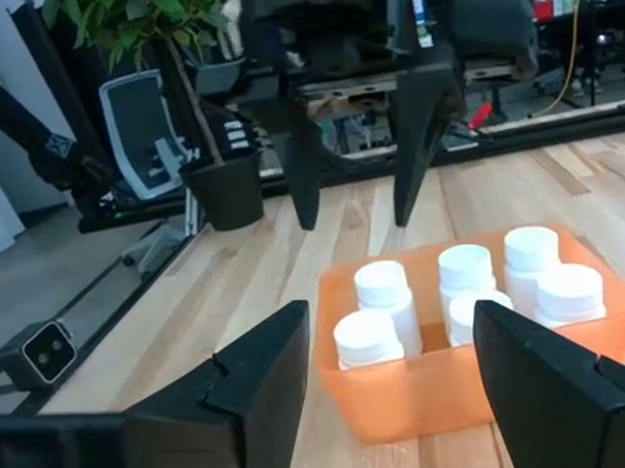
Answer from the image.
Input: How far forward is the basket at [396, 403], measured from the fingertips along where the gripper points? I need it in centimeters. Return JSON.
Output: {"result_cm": 11.3}
